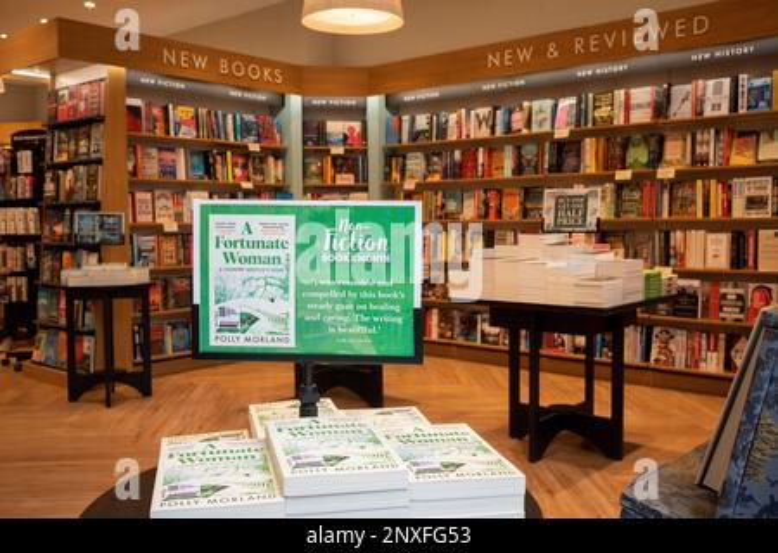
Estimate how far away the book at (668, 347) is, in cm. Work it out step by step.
Endpoints: (668, 327), (668, 367)
Real size ~ 30.8 cm
Apparent size = 367 - 327 = 40 px
Focal length ~ 720 px
Depth = focal length * real size / apparent size = 720 * 30.8 / 40 = 554.4 cm
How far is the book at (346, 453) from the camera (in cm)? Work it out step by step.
Endpoints: (274, 464), (398, 456)
Real size ~ 21.7 cm
Apparent size = sqrt((398 - 274)**2 + (464 - 456)**2) = 124 px
Depth = focal length * real size / apparent size = 720 * 21.7 / 124 = 126.0 cm
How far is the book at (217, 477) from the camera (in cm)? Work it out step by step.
Endpoints: (151, 501), (284, 500)
Real size ~ 23.8 cm
Apparent size = sqrt((284 - 151)**2 + (501 - 500)**2) = 133 px
Depth = focal length * real size / apparent size = 720 * 23.8 / 133 = 128.8 cm
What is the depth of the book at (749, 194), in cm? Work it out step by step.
Endpoints: (731, 197), (772, 197)
Real size ~ 30.1 cm
Apparent size = 772 - 731 = 41 px
Depth = focal length * real size / apparent size = 720 * 30.1 / 41 = 528.6 cm
